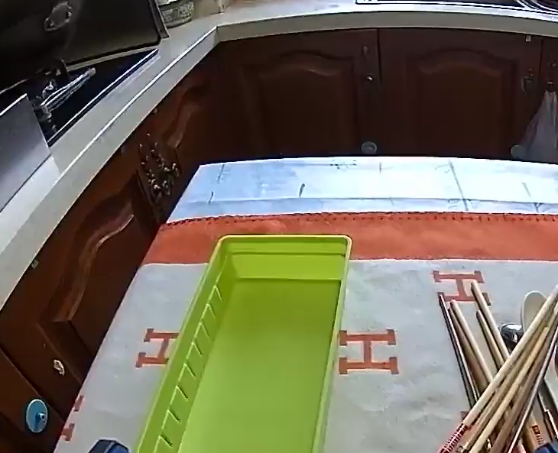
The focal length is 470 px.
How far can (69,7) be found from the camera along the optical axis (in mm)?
669

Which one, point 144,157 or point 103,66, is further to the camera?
point 103,66

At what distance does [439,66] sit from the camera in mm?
972

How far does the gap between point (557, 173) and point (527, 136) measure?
541 millimetres

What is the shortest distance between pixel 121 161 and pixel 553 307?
577 mm

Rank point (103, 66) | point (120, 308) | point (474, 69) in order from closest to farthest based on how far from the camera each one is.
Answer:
point (120, 308) < point (103, 66) < point (474, 69)

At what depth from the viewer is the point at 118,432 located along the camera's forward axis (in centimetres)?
33.1

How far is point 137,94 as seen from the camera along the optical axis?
2.223 ft

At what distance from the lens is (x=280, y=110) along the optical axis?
3.637 feet

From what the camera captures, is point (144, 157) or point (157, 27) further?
point (157, 27)

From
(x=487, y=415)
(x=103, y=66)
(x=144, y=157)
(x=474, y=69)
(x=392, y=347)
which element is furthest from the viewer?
(x=474, y=69)

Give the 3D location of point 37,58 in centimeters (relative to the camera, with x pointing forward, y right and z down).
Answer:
(69.5, -41.3, -30.3)

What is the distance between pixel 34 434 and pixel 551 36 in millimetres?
1171

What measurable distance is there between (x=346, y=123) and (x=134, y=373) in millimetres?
860

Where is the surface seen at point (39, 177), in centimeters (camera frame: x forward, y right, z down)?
(51.2, -28.6, -6.9)

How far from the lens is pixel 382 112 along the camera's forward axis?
1.068 m

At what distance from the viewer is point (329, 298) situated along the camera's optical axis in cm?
41.0

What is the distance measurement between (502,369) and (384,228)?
21.2 centimetres

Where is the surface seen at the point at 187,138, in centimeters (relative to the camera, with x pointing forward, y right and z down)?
(89.9, -17.8, -17.5)

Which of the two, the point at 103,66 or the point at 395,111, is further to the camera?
the point at 395,111

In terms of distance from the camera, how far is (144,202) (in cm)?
72.9

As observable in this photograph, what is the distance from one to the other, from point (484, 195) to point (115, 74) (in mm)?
656

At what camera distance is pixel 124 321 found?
432mm
